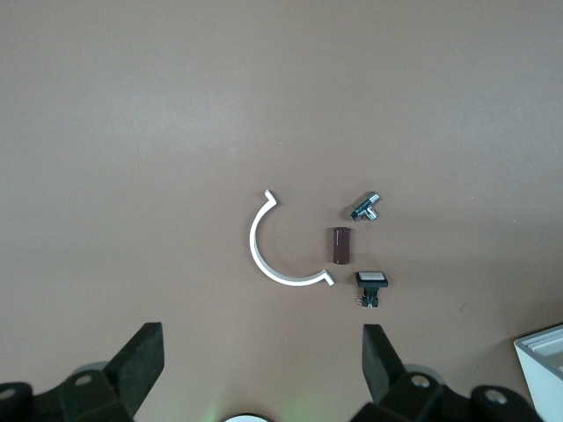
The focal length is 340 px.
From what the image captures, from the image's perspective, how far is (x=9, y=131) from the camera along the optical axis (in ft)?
1.964

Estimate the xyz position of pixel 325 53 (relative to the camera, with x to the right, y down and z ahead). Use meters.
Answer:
(0.067, -0.266, 0.557)

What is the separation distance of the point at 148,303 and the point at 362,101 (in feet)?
1.741

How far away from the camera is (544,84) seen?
1.808 ft

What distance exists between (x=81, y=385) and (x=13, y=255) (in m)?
0.695

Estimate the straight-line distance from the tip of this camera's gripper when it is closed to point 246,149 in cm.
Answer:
46.0

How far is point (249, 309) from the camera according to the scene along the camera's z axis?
631 mm

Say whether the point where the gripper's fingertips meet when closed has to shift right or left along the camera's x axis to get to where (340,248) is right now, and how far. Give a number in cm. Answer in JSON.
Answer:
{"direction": "right", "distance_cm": 10.6}

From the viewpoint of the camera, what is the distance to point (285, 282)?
0.596 metres

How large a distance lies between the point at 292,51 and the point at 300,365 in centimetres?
56.2

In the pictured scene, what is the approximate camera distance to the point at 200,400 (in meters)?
0.665

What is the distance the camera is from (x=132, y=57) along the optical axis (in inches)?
22.47

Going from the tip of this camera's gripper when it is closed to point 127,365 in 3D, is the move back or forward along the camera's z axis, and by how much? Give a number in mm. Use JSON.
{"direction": "back", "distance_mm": 48}

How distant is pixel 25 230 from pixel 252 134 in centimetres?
45.9

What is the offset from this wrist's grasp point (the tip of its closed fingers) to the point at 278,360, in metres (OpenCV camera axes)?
(-0.001, 0.215, 0.481)

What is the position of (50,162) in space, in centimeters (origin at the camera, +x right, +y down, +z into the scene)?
(-41.8, -9.4, 60.4)

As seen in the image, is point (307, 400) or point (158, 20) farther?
point (307, 400)

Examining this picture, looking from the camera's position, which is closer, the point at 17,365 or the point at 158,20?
the point at 158,20

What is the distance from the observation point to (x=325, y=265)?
2.009 feet

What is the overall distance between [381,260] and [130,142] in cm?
48.8

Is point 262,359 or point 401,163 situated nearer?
point 401,163

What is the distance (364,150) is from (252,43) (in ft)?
0.847

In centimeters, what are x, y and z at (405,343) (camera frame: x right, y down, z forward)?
(22.4, 23.9, 62.9)

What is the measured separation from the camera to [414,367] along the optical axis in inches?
25.02

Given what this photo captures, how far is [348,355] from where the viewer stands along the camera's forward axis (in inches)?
25.09
